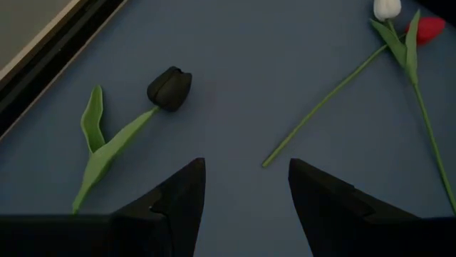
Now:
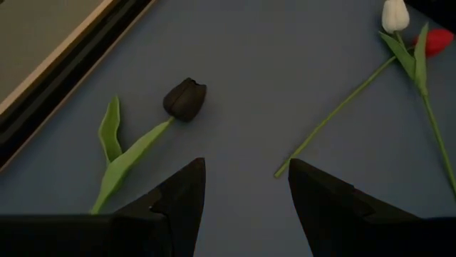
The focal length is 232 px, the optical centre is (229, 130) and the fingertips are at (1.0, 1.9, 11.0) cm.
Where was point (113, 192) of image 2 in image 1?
[96, 182]
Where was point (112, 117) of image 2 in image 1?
[95, 107]
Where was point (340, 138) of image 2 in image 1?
[329, 128]
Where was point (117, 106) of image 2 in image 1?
[100, 95]
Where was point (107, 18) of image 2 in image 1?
[86, 8]
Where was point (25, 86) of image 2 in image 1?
[3, 74]
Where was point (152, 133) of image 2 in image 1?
[136, 123]
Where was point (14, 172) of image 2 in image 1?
out of view
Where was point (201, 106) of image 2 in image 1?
[186, 95]
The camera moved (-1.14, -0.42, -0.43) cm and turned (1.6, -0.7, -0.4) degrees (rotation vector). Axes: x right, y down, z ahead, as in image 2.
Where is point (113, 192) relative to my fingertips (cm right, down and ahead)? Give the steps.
In image 1: (96, 182)
Lens distortion: small
With the camera's turn undone = (96, 182) rotated by (-1.6, 0.7, 0.4) degrees = (98, 188)
Disparity in x = 98 - 113 = -15 px
Pixels from centre = 98 - 229 = -131 px
Depth = (focal length * move right - pixels from centre * move ahead) / disparity = (232 * (-1.14) - (-131) * (-0.43)) / (-15) = (-264.48 - 56.33) / (-15) = -320.81 / (-15) = 21.4 cm
Right of the camera ≈ -10.9 cm
Down from the camera ≈ 5.8 cm
Offset = (right, down, depth) - fingertips = (-10.9, 5.8, 21.4) - (1.0, 1.9, 11.0) = (-11.9, 3.9, 10.4) cm
Between the fingers? no
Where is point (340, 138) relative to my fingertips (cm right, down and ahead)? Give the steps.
In image 1: (329, 128)
Lens distortion: small
With the camera's turn undone = (329, 128) rotated by (-1.6, 0.7, 0.4) degrees = (332, 135)
Disparity in x = 332 - 340 = -8 px, too small to triangulate
Depth ≈ 28.1 cm
Right of the camera ≈ 13.6 cm
Down from the camera ≈ 1.0 cm
Offset = (right, down, depth) - fingertips = (13.6, 1.0, 28.1) - (1.0, 1.9, 11.0) = (12.6, -0.9, 17.1) cm
Between the fingers? no
